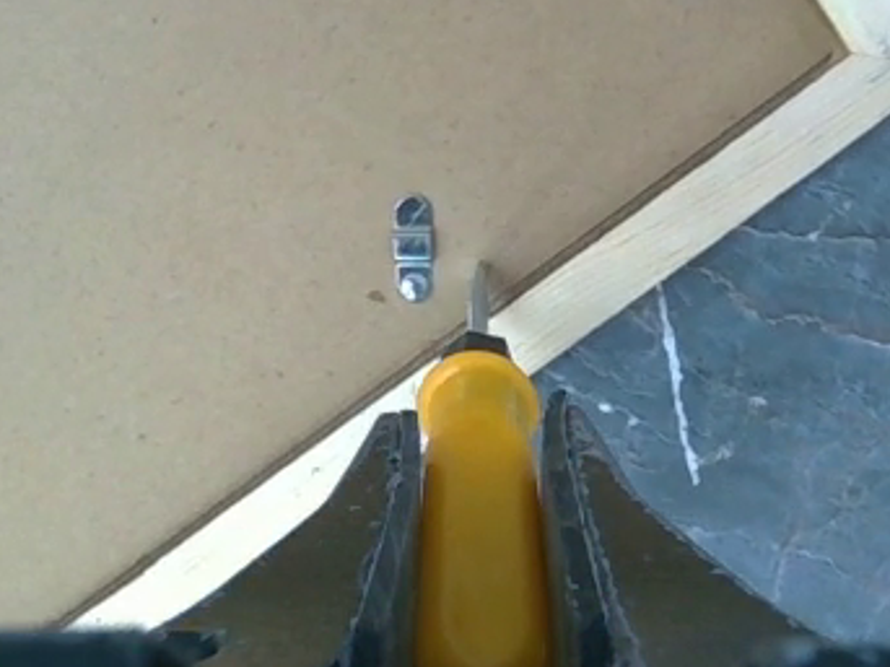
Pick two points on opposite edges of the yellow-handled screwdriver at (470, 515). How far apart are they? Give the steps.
Actual span ~ 1.1 cm
Opposite edges: (421, 515), (541, 515)
Span in the image = 541 - 421 = 120 px
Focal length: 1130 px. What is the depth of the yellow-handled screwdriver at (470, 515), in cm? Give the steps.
Depth = focal length * actual span / span in the image = 1130 * 1.1 / 120 = 10.4 cm
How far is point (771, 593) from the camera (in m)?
0.265
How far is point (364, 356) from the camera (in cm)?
24.8
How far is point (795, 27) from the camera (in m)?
0.238
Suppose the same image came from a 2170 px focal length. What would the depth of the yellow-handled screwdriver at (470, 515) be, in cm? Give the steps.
Depth = focal length * actual span / span in the image = 2170 * 1.1 / 120 = 19.9 cm
